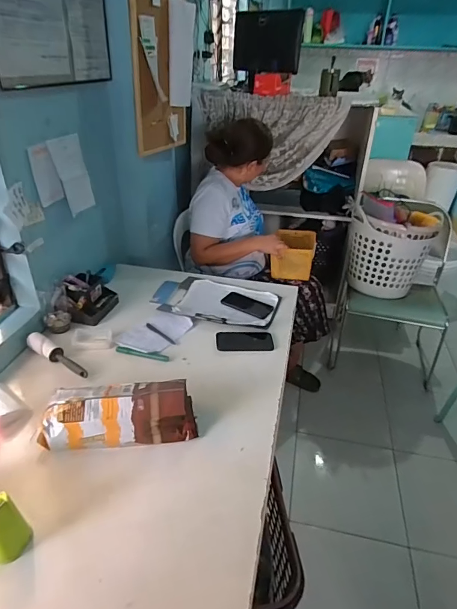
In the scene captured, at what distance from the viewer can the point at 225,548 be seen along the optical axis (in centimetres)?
65.5

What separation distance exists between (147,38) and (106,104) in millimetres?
247

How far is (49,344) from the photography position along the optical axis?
1.041 metres

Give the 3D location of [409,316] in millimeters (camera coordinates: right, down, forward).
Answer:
(857, 58, 1904)

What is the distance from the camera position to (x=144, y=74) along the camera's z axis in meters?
1.310

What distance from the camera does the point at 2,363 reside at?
0.989 metres

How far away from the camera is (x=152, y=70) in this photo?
4.397 ft

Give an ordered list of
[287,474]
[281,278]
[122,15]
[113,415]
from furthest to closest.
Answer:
[281,278] → [287,474] → [122,15] → [113,415]

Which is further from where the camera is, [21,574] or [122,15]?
[122,15]

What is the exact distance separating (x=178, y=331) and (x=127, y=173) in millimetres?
695

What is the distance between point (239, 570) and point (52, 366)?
2.124ft

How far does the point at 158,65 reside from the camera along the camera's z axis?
1396 mm

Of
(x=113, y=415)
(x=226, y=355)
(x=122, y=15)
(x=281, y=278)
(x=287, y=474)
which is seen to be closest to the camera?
(x=113, y=415)

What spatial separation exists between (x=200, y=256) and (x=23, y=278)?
70.2 cm

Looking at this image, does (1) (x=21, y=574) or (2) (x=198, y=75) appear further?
(2) (x=198, y=75)

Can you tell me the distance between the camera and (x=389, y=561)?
1.289 meters

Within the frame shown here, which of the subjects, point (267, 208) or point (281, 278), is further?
point (267, 208)

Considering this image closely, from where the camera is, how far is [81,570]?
0.626m

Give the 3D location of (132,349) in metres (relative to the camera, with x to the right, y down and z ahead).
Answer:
(-0.258, 0.120, 1.081)

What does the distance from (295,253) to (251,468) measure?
106.5 centimetres

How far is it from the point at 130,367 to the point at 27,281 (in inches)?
14.49

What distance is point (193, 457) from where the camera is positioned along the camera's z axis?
796 millimetres

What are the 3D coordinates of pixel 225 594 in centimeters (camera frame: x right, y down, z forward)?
(-0.4, 43.4, 60.0)
